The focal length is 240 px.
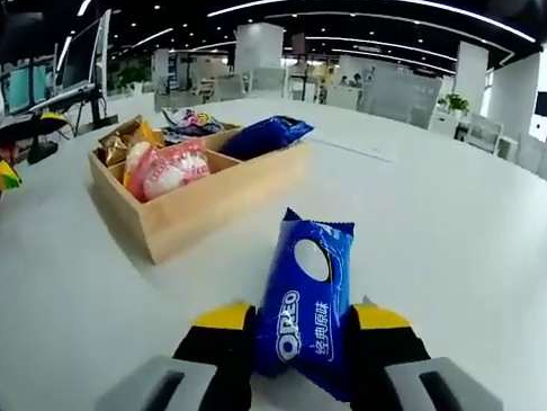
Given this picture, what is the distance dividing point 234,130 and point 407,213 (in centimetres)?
23.8

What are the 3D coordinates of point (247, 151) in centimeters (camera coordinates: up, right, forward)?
(6.2, -3.1, 26.7)

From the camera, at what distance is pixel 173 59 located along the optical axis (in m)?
4.658

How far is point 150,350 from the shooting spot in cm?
9.8

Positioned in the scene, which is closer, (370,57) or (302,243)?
(302,243)

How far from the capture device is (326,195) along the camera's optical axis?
252mm

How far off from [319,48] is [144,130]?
6.099 m

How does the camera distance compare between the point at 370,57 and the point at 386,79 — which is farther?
the point at 370,57

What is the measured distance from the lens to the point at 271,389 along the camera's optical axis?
0.088 meters

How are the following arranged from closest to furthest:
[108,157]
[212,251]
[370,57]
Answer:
[212,251] < [108,157] < [370,57]

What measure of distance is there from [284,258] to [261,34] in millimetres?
5780

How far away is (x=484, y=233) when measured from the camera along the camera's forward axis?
0.190 meters

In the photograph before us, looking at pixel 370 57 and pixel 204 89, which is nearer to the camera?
pixel 204 89

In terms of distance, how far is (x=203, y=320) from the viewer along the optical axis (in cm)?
8.6

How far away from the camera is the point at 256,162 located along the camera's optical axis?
0.208 m

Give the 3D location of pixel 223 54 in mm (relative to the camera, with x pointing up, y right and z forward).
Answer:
(3624, -1325, 4831)

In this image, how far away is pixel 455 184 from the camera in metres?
0.305

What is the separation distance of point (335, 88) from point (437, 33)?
289.5cm

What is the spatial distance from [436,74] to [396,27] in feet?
4.948

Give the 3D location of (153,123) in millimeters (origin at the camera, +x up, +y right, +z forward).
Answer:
(222, -339, 571)

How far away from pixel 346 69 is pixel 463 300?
19.380ft

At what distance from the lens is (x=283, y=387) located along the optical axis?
0.089 m

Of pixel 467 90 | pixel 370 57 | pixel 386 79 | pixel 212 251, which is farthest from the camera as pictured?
pixel 370 57
